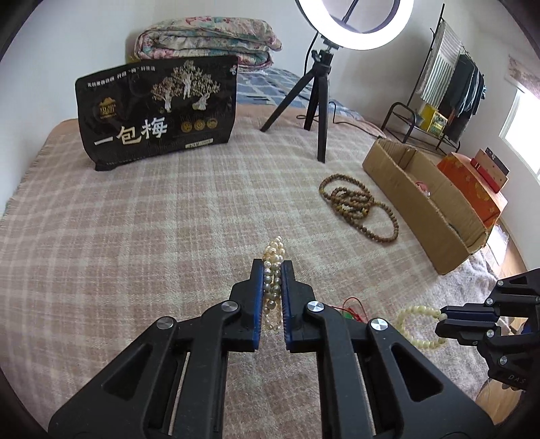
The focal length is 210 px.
Judging by eye, the spot at pixel x=279, y=167 is 31 cm from the camera.
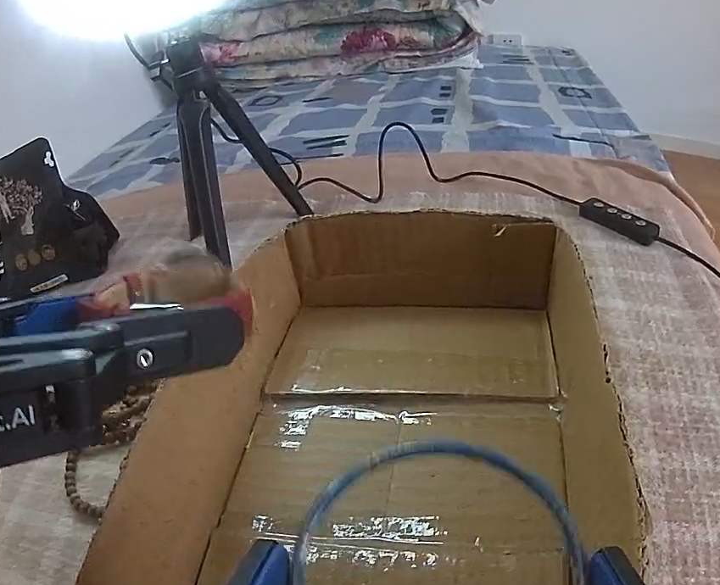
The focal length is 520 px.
Judging by eye, the spot at pixel x=21, y=258 is 44 cm from the camera.
